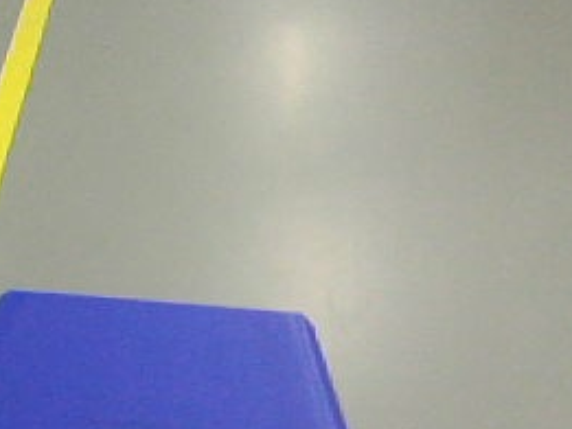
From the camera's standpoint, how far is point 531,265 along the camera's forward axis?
1712mm

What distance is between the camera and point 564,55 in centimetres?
221.8

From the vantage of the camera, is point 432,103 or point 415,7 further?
point 415,7

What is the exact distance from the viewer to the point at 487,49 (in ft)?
7.251

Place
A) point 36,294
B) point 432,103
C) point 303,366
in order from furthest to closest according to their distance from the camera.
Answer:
point 432,103
point 36,294
point 303,366

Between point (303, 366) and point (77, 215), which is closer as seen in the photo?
point (303, 366)

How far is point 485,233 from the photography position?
5.775 ft

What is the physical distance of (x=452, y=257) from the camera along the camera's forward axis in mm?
1708

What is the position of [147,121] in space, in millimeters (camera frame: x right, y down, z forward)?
(-241, -165, 1894)

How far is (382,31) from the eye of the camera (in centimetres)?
222.1

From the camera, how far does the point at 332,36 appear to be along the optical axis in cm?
219.3

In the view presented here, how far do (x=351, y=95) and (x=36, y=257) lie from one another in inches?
28.21

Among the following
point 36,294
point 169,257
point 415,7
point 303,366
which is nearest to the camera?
point 303,366

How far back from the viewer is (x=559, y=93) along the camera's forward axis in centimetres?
210.9

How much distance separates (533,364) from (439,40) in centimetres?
87.1

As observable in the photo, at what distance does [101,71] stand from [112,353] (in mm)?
1929

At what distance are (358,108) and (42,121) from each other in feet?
1.862

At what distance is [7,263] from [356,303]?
0.515 m

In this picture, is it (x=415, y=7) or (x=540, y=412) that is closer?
(x=540, y=412)

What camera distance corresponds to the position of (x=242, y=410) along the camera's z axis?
115 mm

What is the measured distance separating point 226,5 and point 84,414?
2183mm

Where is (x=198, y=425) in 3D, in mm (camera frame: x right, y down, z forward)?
(-9, 22, 110)

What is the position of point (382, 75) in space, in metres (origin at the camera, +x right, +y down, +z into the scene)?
(0.177, -0.261, 2.097)
